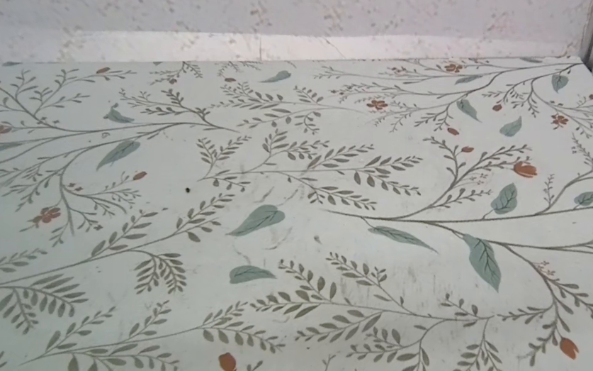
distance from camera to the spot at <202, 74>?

The image puts the spot at <202, 74> at a depth of 442 mm.

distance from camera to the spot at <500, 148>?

The image puts the spot at <500, 148> at a depth of 326 mm.

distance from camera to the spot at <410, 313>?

The image puts the spot at <410, 313> at a depth of 227 mm.

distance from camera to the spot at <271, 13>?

The image puts the spot at <271, 13> at a depth of 482 mm.

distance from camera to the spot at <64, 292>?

The image puts the spot at <64, 292> at a depth of 268 mm.

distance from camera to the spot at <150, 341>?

The image puts the spot at <150, 341> at a depth of 238 mm.

